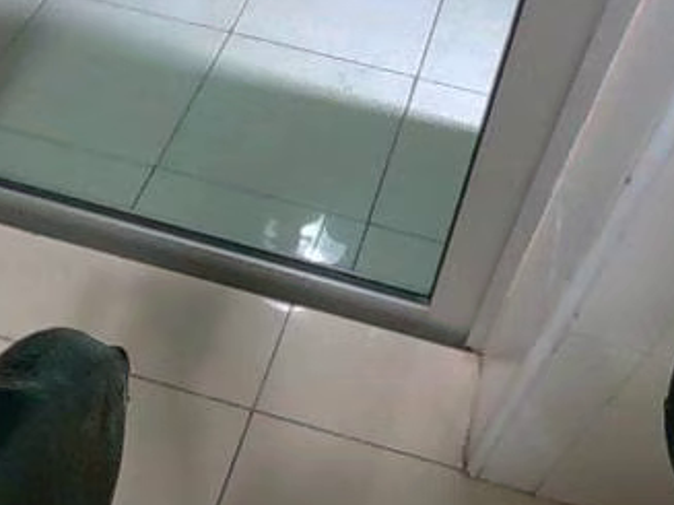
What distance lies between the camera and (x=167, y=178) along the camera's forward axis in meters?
1.040

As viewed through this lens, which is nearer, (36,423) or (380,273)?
(36,423)

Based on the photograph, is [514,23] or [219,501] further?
[219,501]

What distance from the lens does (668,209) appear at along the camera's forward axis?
470 mm

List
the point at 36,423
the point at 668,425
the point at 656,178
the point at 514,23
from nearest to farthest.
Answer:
the point at 36,423, the point at 668,425, the point at 656,178, the point at 514,23

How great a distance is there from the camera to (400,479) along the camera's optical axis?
2.800ft

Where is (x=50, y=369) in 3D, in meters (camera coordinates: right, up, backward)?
(-0.029, -0.012, -0.083)

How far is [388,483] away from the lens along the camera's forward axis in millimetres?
851

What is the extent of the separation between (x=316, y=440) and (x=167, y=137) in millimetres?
422

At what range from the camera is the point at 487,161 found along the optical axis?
722 mm

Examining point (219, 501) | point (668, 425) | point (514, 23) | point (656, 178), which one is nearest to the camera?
point (668, 425)

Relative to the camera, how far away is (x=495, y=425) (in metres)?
0.772

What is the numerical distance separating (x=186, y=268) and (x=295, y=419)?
23.3 centimetres

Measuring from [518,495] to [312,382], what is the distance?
248mm

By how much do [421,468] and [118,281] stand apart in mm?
405

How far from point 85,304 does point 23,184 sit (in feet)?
0.597

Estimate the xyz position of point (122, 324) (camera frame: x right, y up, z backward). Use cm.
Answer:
(-24.0, -8.2, -93.4)

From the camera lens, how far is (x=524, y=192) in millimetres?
719

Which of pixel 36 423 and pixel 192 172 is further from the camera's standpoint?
pixel 192 172

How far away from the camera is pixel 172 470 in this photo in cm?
84.8

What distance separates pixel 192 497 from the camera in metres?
0.834

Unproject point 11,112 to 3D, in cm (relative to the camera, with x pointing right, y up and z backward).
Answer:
(-40.4, 17.2, -104.9)

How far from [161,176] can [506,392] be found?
20.63 inches
